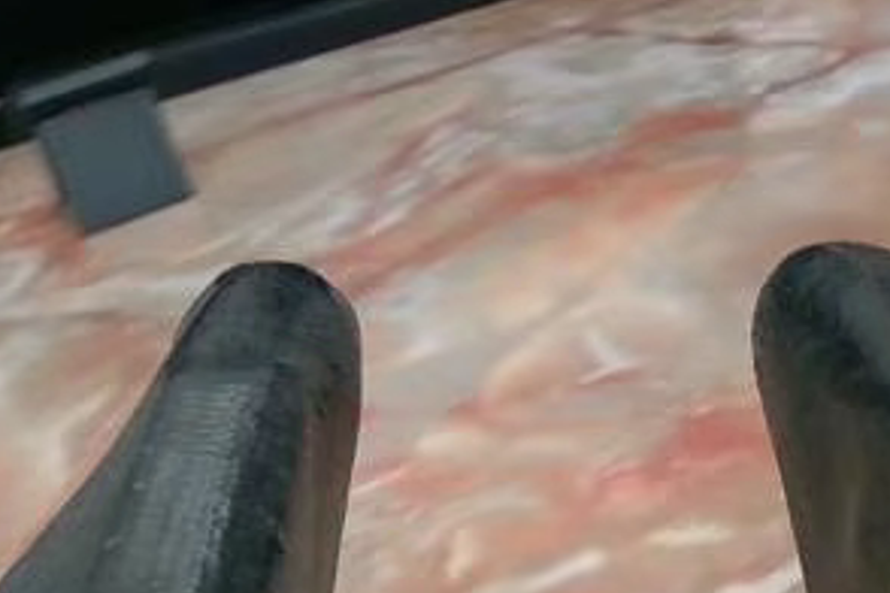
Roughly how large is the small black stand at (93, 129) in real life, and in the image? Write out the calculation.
Actual size ≈ 8.4 cm
Opposite edges: (75, 73), (125, 223)
Size in pixels = √((125 - 75)² + (223 - 73)²) = 158 px
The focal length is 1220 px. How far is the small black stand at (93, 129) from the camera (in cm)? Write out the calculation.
Depth = focal length · actual size / size in pixels = 1220 · 8.4 / 158 = 64.9 cm
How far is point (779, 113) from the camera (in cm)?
58.7
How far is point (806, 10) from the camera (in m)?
0.734
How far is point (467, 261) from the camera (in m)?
0.510
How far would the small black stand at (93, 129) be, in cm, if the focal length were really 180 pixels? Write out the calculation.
Depth = focal length · actual size / size in pixels = 180 · 8.4 / 158 = 9.6 cm
